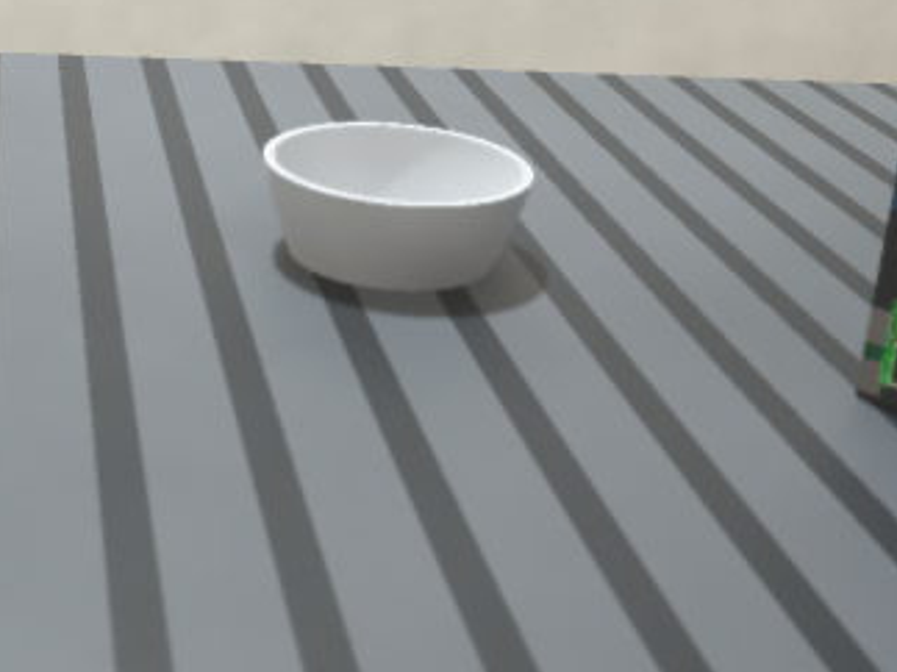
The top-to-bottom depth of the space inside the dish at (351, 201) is 1.7 centimeters.
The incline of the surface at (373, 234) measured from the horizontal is 73°.
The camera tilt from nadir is 67°.
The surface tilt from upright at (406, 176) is 19°.
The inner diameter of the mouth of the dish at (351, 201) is 5.1 centimeters.
